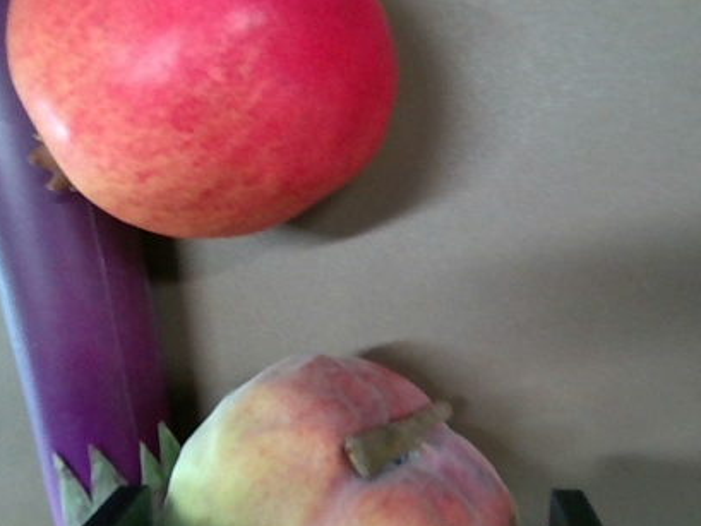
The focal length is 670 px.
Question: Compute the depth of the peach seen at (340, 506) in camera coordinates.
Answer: About 13.4 centimeters.

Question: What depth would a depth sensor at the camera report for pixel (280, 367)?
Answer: About 15.7 centimeters.

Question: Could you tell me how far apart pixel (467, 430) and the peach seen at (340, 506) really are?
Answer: About 5.6 centimeters.

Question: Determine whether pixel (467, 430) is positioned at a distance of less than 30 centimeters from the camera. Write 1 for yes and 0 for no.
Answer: 1

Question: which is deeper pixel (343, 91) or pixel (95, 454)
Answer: Pixel (95, 454).

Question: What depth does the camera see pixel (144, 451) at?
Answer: About 18.5 centimeters.

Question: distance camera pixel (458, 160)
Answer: About 17.1 centimeters.

